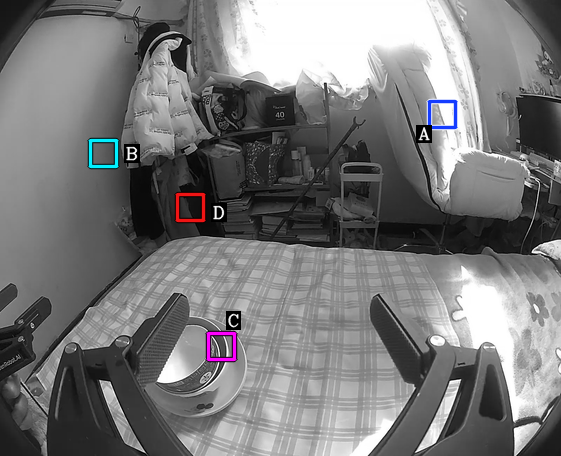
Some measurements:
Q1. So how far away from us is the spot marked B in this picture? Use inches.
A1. around 36.9 inches

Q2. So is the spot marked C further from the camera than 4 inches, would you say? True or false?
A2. true

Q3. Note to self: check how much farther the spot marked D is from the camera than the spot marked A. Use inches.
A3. around 30.6 inches

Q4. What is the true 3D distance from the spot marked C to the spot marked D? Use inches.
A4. around 45.7 inches

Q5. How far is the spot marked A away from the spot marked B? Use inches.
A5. around 67.1 inches

